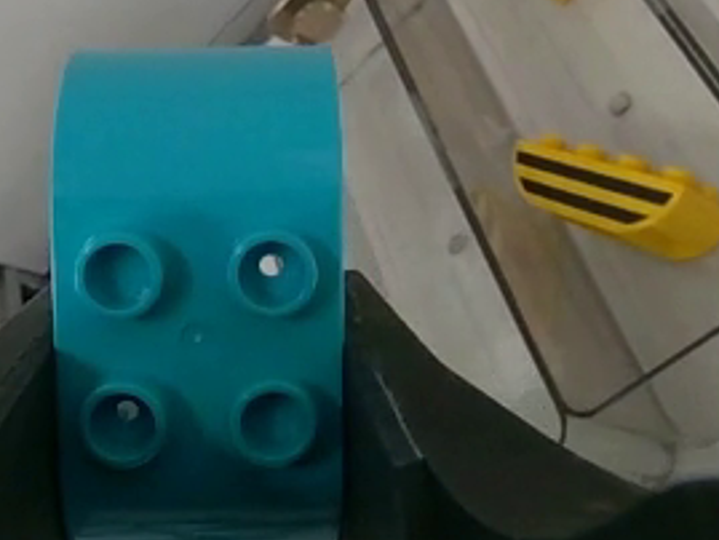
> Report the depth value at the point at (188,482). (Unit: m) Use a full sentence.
The point at (188,482) is at a depth of 0.121 m.
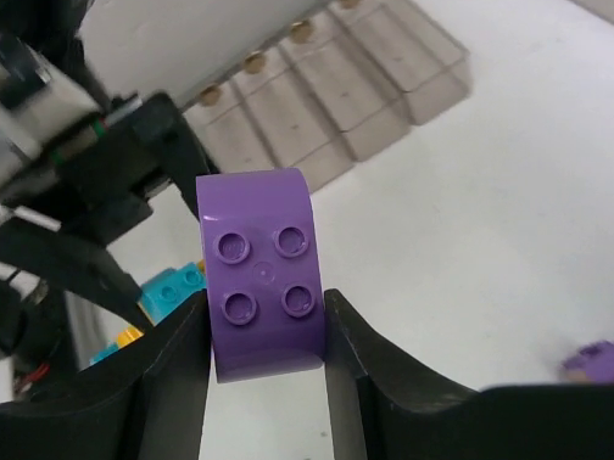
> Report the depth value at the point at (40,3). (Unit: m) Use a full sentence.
The point at (40,3) is at a depth of 0.220 m.
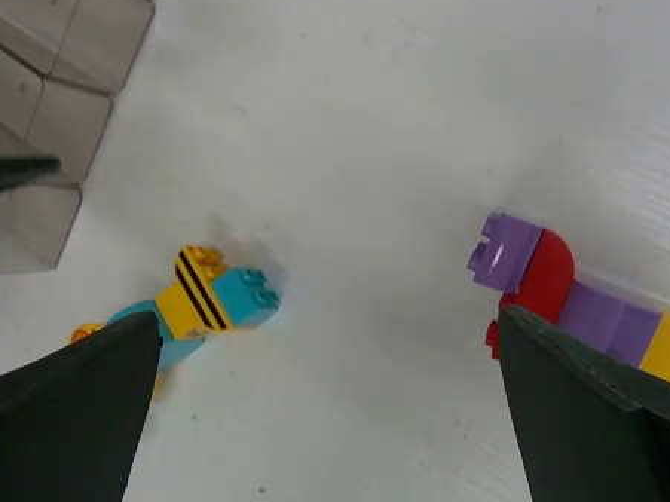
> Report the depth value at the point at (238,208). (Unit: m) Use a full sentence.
The point at (238,208) is at a depth of 0.395 m.
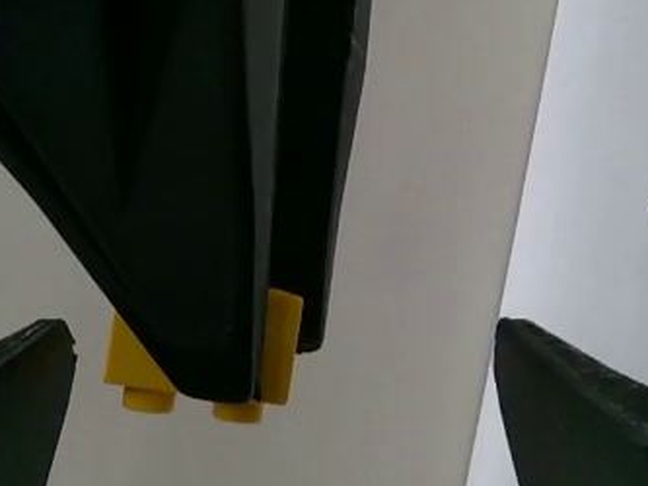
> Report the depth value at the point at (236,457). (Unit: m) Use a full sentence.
The point at (236,457) is at a depth of 0.597 m.
